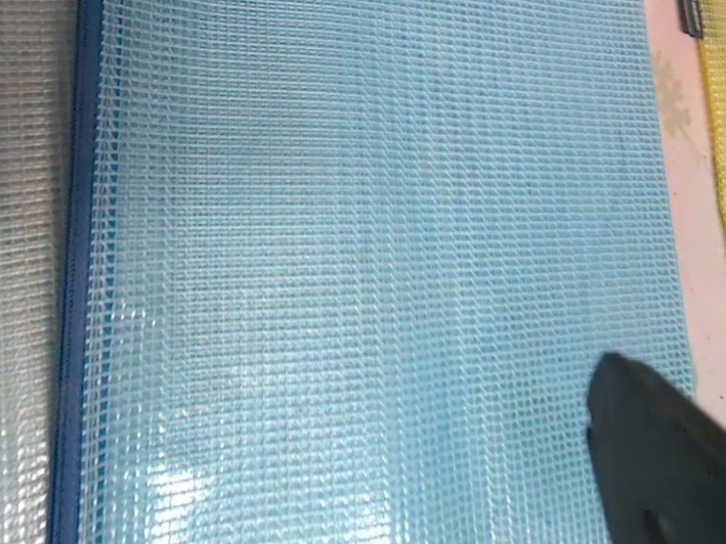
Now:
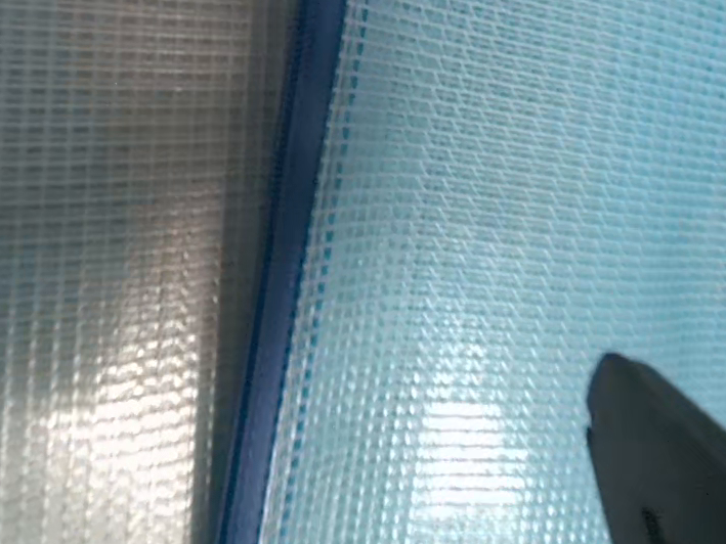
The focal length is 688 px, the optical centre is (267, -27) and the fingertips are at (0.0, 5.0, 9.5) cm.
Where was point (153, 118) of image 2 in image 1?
out of view
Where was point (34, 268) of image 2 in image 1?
out of view
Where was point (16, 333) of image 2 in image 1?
out of view
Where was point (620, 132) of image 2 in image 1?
[337, 84]
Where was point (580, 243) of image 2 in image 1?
[317, 161]
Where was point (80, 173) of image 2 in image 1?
out of view
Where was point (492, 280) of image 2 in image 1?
[253, 190]
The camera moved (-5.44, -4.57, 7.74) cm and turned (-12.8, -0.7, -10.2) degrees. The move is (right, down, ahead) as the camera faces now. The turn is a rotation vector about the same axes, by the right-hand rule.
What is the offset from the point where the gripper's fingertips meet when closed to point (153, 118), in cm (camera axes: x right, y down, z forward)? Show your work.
Match in image 1: out of view, so can't triangulate
Depth by eye ≈ 11.4 cm
Right of the camera ≈ -1.9 cm
Down from the camera ≈ 2.2 cm
Offset = (right, down, depth) - fingertips = (-1.9, 2.2, 11.4) - (0.0, 5.0, 9.5) = (-1.9, -2.8, 1.9) cm
Would closing now pinch that exact spot? no
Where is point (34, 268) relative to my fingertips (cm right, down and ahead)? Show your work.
Match in image 1: out of view, so can't triangulate
Depth by eye ≈ 10.8 cm
Right of the camera ≈ -3.7 cm
Down from the camera ≈ 4.3 cm
Offset = (right, down, depth) - fingertips = (-3.7, 4.3, 10.8) - (0.0, 5.0, 9.5) = (-3.7, -0.7, 1.3) cm
Would closing now pinch that exact spot? maybe
